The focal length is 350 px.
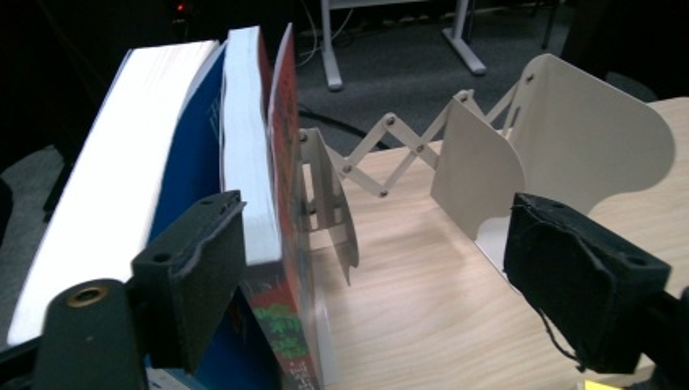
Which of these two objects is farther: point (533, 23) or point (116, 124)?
point (533, 23)

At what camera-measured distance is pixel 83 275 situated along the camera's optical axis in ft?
0.325

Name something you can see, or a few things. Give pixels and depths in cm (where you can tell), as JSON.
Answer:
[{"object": "red-covered book", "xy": [285, 202]}, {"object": "blue book", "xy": [190, 163], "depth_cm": 15.6}, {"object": "white accordion book rack", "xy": [407, 150]}]

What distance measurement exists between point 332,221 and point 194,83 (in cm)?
21.0

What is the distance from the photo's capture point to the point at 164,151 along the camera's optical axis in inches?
5.36

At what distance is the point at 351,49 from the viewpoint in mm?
2023

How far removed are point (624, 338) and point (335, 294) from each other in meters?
0.307

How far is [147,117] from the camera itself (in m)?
0.152

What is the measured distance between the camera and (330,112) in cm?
161.3

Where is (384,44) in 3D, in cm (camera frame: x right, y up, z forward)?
(23.5, 87.6, 204.6)

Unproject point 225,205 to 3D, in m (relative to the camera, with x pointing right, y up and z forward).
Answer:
(-0.028, -0.002, 0.084)

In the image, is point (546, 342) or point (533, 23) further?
point (533, 23)

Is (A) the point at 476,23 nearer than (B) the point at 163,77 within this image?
No

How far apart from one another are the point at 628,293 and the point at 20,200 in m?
1.788

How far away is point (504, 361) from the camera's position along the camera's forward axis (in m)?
0.307

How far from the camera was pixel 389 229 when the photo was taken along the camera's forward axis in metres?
0.407

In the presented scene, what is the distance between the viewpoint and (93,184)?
12.4cm

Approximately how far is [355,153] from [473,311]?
7.44 inches
